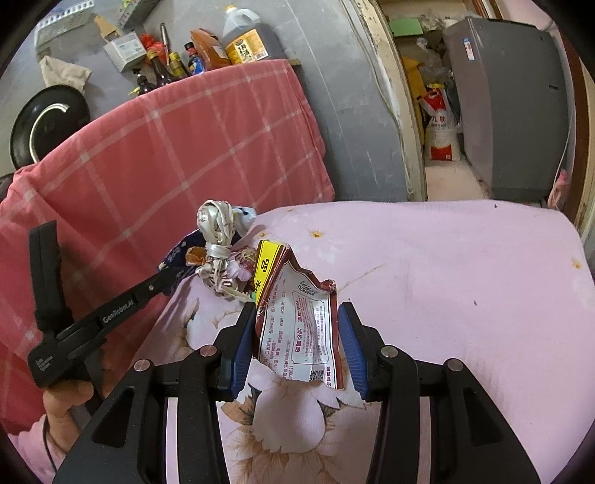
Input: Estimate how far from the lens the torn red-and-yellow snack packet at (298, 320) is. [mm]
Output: About 112 mm from the camera.
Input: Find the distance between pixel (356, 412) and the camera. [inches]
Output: I'd estimate 3.7 in.
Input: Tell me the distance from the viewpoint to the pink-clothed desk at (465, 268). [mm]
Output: I'd say 137 mm.
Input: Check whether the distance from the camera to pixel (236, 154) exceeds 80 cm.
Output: Nope.
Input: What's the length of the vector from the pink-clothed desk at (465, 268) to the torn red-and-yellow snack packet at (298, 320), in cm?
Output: Close to 13.1 cm.
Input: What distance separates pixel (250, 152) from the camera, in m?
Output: Looks like 0.367 m.
